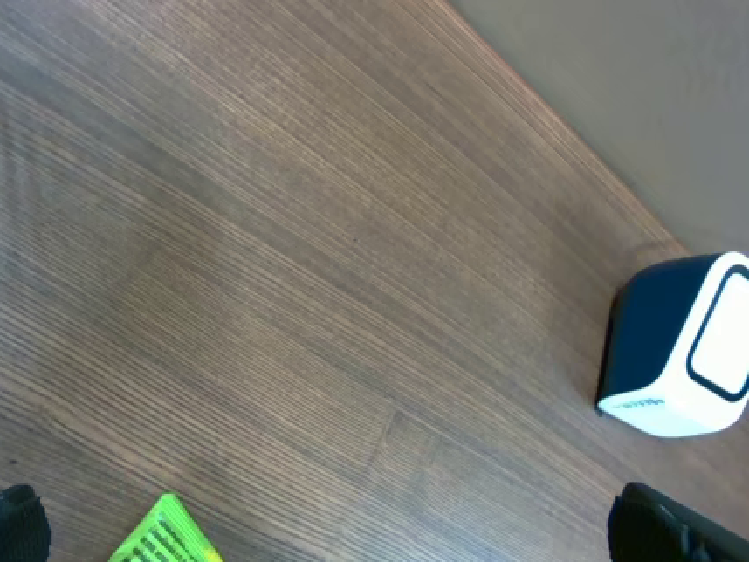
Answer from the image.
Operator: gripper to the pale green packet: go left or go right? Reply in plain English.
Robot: Easy: left.
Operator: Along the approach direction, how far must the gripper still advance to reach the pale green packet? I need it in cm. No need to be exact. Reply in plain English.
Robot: It's 9 cm.
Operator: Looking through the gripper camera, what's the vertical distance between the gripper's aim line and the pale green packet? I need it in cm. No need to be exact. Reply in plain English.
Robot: Approximately 12 cm down.
